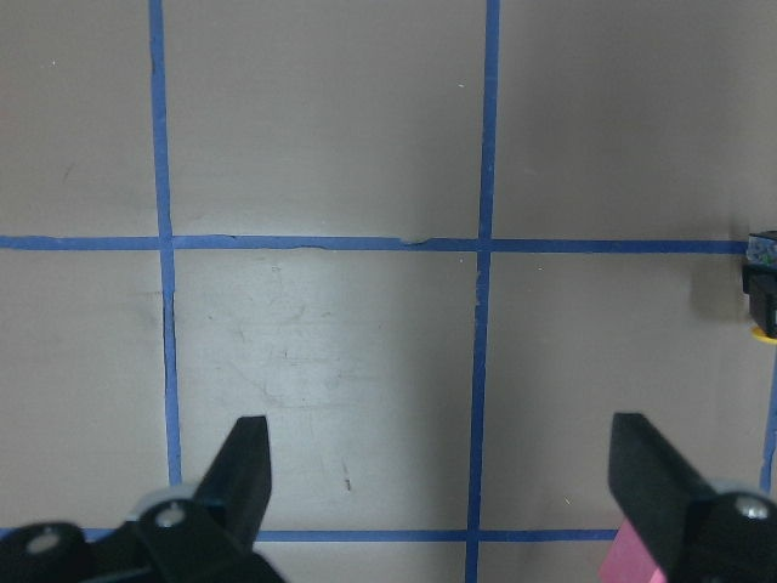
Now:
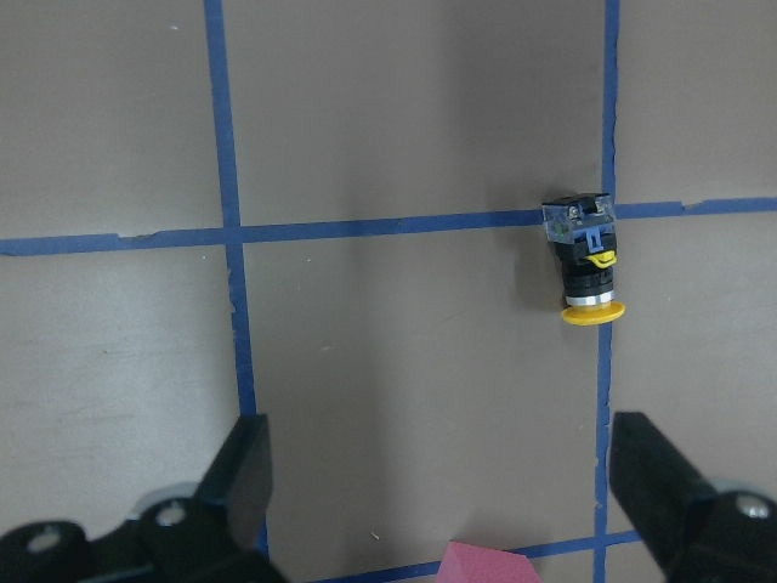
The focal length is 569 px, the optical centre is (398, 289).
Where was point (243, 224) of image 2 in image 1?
[493, 236]
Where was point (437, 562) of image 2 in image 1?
[615, 531]
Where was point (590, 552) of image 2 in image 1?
hidden
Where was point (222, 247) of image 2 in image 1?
[475, 253]
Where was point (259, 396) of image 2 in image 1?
[488, 374]
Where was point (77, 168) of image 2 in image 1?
[378, 187]
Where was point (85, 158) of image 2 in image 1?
[385, 180]
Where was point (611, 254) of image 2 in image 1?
out of view
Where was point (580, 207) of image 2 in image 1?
out of view
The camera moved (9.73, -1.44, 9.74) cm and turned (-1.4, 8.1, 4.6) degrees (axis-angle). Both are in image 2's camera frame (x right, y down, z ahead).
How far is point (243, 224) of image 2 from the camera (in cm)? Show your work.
Match in image 1: (493, 236)
Lens distortion: small
Without the rotation = (493, 236) rotated by (1.4, -8.1, -4.6) degrees = (407, 219)
Disparity in x = 407 - 243 = 164 px
Pixels from centre = 407 - 398 = 9 px
Depth = (focal length * move right - pixels from centre * move ahead) / disparity = (569 * 9.73 - 9 * 9.74) / 164 = (5536.37 - 87.66) / 164 = 5448.71 / 164 = 33.2 cm
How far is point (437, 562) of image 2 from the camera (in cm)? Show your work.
Match in image 1: (615, 531)
Lens distortion: small
Without the rotation = (615, 531) rotated by (1.4, -8.1, -4.6) degrees = (542, 491)
Disparity in x = 542 - 437 = 105 px
Pixels from centre = 542 - 398 = 144 px
Depth = (focal length * move right - pixels from centre * move ahead) / disparity = (569 * 9.73 - 144 * 9.74) / 105 = (5536.37 - 1402.56) / 105 = 4133.81 / 105 = 39.4 cm
